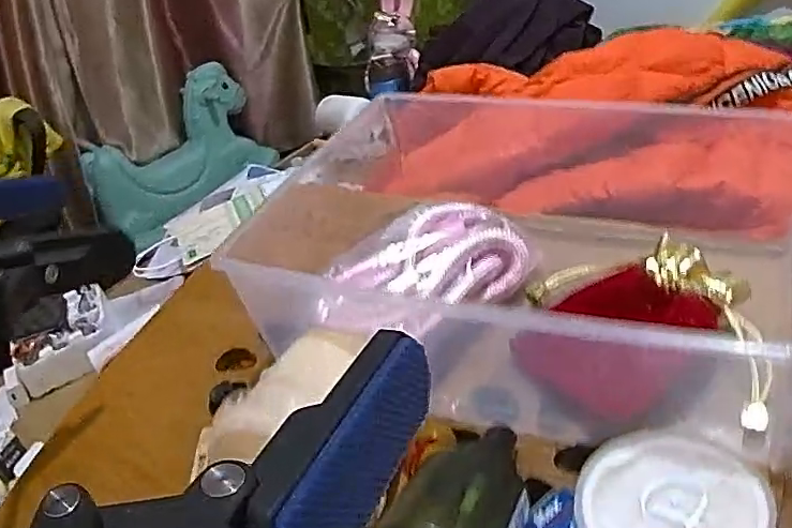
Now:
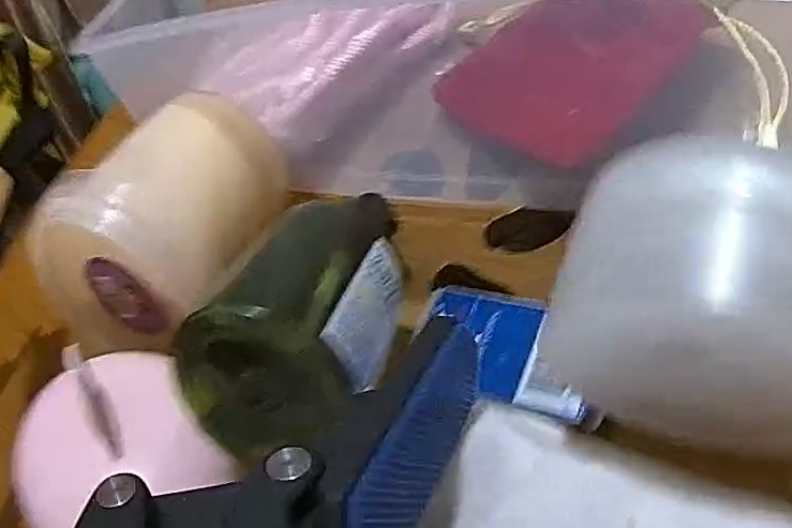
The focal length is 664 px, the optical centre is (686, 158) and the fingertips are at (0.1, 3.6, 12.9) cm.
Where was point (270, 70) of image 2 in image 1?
[378, 309]
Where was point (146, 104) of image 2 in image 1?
[273, 321]
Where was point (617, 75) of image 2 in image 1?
[652, 363]
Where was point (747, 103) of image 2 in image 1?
[742, 380]
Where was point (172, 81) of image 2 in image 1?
[302, 313]
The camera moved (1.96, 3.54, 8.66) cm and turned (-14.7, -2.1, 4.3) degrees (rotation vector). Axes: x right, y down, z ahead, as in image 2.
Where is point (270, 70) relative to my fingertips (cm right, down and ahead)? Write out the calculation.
Match in image 1: (378, 309)
Lens distortion: too large to triangulate
Estimated depth: about 15.0 cm
Right of the camera: about -11.0 cm
Down from the camera: about -2.4 cm
Offset = (right, down, depth) - fingertips = (-11.0, -2.4, 15.0) - (0.1, 3.6, 12.9) = (-11.1, -6.0, 2.1) cm
Is that point where the fingertips would close? no
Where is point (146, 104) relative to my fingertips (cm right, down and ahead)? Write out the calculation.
Match in image 1: (273, 321)
Lens distortion: too large to triangulate
Estimated depth: about 16.9 cm
Right of the camera: about -18.3 cm
Down from the camera: about -1.8 cm
Offset = (right, down, depth) - fingertips = (-18.3, -1.8, 16.9) - (0.1, 3.6, 12.9) = (-18.4, -5.4, 4.0) cm
Is that point where the fingertips would close? no
